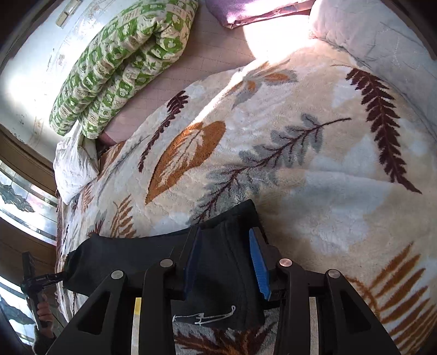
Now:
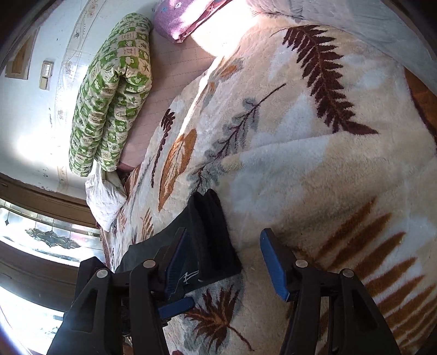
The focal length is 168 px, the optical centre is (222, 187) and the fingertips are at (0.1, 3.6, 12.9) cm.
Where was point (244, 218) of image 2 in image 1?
[297, 242]
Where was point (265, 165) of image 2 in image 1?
[329, 192]
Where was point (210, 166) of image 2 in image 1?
[257, 172]
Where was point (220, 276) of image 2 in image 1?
[256, 308]
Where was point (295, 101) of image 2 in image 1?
[360, 139]
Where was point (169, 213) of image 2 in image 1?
[163, 210]
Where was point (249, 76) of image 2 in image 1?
[308, 93]
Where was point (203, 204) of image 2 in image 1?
[247, 217]
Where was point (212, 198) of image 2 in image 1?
[255, 211]
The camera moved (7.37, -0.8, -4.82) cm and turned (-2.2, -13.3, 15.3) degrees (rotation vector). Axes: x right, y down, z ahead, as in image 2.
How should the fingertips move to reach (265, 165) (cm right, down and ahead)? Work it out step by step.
Match in image 1: (329, 192)
Lens distortion: too large to triangulate
Depth ≈ 14.4 cm
Right of the camera = (x − centre x) × depth / focal length = (265 − 222) × 14.4 / 168 = 3.7 cm
Down from the camera = (y − centre y) × depth / focal length = (165 − 187) × 14.4 / 168 = -1.9 cm
Offset = (right, down, depth) − fingertips = (3.7, -1.9, 14.4) − (0.1, 3.6, 12.9) = (3.6, -5.5, 1.5) cm
Between the fingers? no
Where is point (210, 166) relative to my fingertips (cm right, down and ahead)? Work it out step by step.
Match in image 1: (257, 172)
Lens distortion: small
Corrected for the turn = (257, 172) rotated by (2.2, 13.3, -15.3) degrees = (294, 149)
Parallax in x = 294 − 210 = 84 px
Pixels from centre = 294 − 222 = 72 px
Depth = (focal length × move right − pixels from centre × move ahead) / parallax = (168 × 7.37 − 72 × (-4.82)) / 84 = (1238.16 − (-347.04)) / 84 = 1585.2 / 84 = 18.9 cm
Right of the camera = (x − centre x) × depth / focal length = (210 − 222) × 18.9 / 168 = -1.3 cm
Down from the camera = (y − centre y) × depth / focal length = (166 − 187) × 18.9 / 168 = -2.4 cm
Offset = (right, down, depth) − fingertips = (-1.3, -2.4, 18.9) − (0.1, 3.6, 12.9) = (-1.4, -6.0, 6.0) cm
Between the fingers? no
